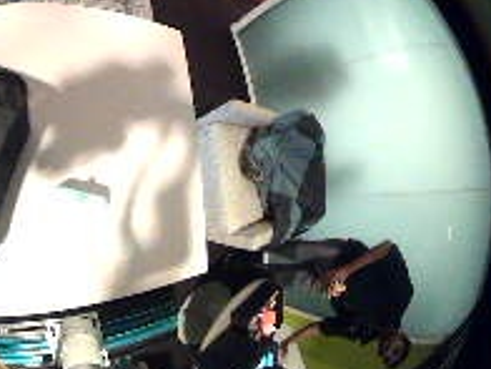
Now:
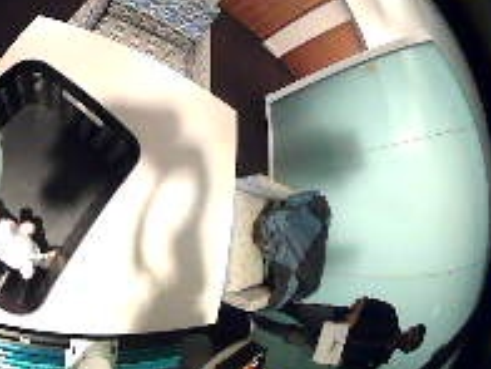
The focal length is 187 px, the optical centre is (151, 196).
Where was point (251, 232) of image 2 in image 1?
[239, 164]
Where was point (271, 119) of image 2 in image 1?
[241, 46]
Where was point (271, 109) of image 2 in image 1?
[239, 37]
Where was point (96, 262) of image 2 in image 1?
[38, 232]
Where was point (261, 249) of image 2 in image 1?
[254, 181]
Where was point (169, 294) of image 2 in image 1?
[136, 250]
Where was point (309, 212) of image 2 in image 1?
[299, 133]
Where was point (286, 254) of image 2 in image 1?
[283, 182]
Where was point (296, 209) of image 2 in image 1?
[285, 132]
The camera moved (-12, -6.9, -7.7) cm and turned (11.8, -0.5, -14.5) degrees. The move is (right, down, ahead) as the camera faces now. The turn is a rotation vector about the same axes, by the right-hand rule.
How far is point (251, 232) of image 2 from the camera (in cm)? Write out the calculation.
Same point in image 1: (239, 164)
Lens distortion: too large to triangulate
Estimated depth ≈ 112.9 cm
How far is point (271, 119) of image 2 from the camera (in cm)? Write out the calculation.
Same point in image 1: (241, 46)
Lens distortion: too large to triangulate
Estimated depth ≈ 230.1 cm
